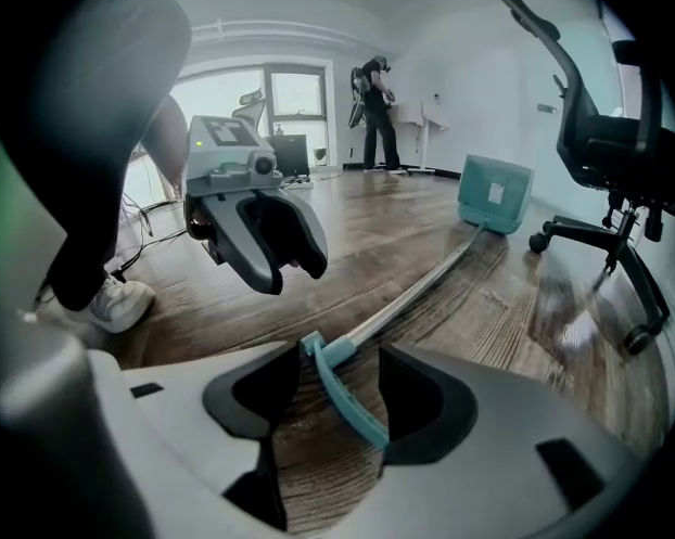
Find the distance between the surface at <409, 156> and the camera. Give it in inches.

88.1

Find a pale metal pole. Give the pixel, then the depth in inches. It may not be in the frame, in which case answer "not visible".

<421, 282>, 8.5 inches

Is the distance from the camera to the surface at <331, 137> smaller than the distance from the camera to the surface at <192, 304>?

no

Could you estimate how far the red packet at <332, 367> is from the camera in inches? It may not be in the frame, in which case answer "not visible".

not visible

